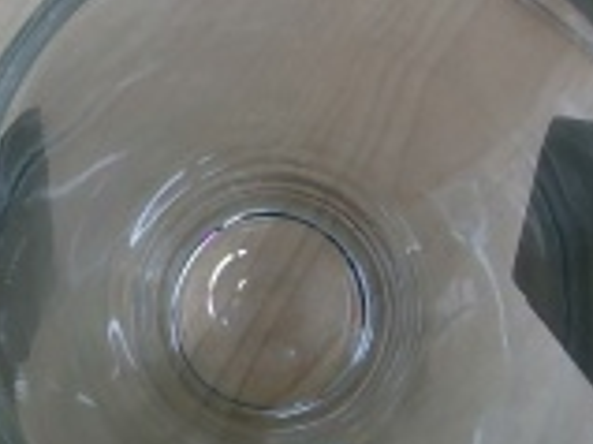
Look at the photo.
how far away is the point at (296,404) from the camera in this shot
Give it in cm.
The point at (296,404) sits about 17.8 centimeters away.
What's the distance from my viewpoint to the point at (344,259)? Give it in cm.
About 18.0 centimeters.
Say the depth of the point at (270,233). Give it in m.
It's about 0.178 meters away.
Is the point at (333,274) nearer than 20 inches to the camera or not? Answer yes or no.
Yes.
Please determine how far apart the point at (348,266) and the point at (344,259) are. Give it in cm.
Looks like 0.2 centimeters.
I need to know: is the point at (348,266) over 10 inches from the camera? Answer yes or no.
No.
